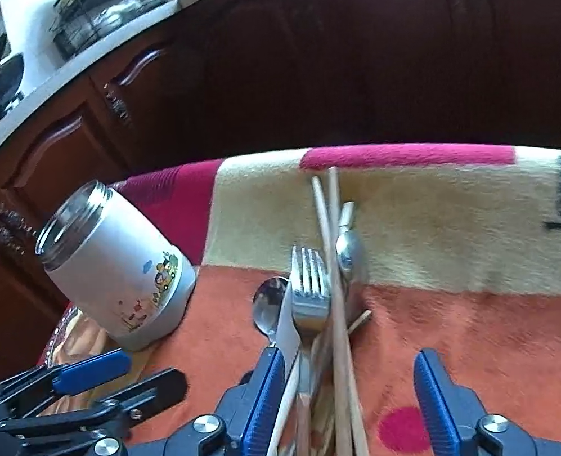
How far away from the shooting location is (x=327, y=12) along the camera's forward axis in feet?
2.548

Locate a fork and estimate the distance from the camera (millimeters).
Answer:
(309, 298), 194 millimeters

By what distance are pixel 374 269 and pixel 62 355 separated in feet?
1.267

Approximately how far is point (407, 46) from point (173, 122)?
70.2 centimetres

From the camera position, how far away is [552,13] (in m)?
0.471

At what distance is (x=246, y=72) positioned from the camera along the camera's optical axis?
1.040 metres

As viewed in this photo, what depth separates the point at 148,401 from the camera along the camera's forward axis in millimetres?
142

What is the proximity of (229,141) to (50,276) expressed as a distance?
1.049 m

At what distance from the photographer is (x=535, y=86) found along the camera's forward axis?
0.623 meters

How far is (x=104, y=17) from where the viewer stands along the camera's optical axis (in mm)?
1022

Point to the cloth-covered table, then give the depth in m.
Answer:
[537, 321], 0.152 m

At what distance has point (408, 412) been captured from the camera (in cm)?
16.0

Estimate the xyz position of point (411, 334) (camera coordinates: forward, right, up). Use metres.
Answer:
(0.192, 0.078, -0.064)

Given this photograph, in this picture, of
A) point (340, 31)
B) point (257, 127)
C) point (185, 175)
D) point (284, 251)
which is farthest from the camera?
point (257, 127)

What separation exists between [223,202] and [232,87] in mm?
916

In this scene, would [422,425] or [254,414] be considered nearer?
[254,414]

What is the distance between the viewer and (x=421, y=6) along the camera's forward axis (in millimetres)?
646

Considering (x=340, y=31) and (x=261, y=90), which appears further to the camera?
(x=261, y=90)

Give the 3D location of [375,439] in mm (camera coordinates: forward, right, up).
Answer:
(158, 48, -114)
